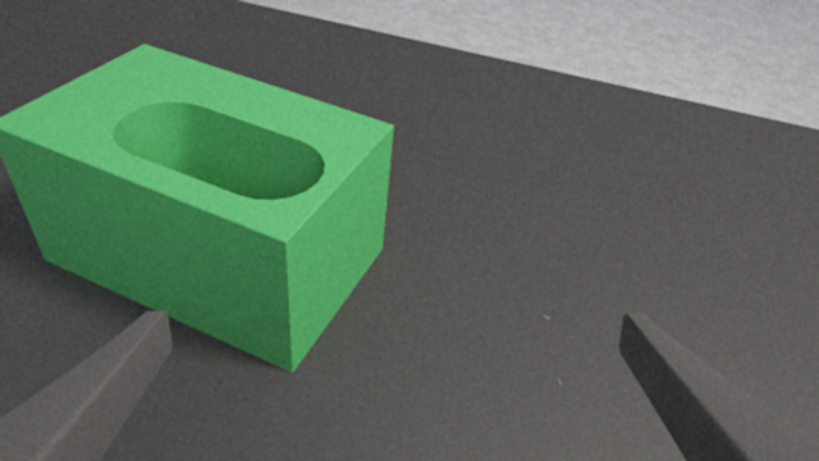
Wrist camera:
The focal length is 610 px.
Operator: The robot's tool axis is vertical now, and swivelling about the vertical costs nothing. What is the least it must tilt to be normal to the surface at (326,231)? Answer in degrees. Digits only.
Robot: 90
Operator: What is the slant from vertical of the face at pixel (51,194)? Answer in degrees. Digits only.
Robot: 0
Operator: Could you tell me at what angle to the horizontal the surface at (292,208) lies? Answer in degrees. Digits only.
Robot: 0
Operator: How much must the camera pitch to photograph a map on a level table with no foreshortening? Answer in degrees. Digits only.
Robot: 48
